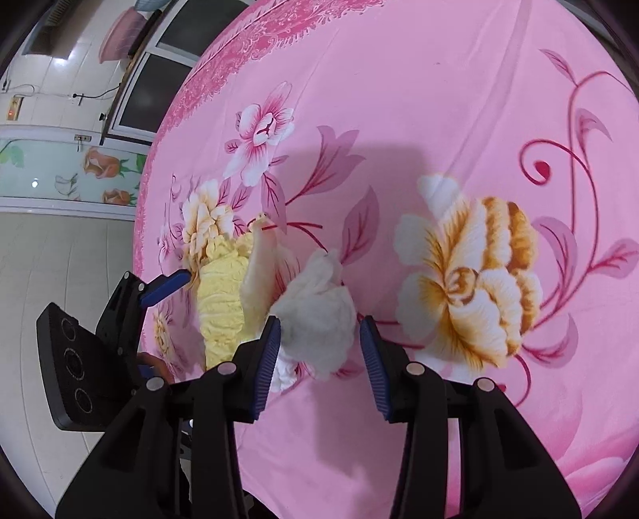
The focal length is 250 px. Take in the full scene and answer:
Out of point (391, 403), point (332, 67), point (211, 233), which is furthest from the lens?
point (211, 233)

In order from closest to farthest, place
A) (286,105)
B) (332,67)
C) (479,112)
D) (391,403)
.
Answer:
(391,403) < (479,112) < (332,67) < (286,105)

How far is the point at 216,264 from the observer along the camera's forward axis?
0.188 m

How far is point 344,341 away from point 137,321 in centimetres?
18.7

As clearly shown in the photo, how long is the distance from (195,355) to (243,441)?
0.404ft

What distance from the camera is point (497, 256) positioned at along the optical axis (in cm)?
9.6

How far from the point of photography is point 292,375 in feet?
0.526

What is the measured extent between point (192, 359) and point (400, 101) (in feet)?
1.139

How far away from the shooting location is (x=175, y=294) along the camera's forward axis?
298mm

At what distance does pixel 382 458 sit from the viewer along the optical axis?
12.2 cm

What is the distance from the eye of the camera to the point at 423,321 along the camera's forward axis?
4.63 inches

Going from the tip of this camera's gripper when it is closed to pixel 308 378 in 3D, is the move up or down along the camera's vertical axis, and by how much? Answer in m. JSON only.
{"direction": "down", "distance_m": 0.048}

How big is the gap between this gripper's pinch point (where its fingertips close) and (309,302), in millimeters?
14

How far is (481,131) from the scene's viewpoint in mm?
96

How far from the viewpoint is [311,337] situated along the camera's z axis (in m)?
0.129

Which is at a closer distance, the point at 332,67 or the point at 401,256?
the point at 401,256

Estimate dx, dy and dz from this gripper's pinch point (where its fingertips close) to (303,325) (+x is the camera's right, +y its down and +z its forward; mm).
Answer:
(-10, 0, 1)

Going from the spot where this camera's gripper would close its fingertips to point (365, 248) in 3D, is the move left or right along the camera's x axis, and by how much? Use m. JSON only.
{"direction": "right", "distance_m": 0.025}

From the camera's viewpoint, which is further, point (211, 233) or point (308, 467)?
point (211, 233)

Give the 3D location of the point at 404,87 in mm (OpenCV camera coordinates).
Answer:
(54, -109, 121)

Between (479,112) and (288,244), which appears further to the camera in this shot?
(288,244)

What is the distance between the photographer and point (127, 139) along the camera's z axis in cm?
84.7

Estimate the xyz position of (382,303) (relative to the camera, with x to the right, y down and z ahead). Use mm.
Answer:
(35, 25, 132)

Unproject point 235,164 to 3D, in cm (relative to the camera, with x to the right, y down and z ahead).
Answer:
(-8.3, -9.2, 21.8)

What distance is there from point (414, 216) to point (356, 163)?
0.050 m

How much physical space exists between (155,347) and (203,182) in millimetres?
336
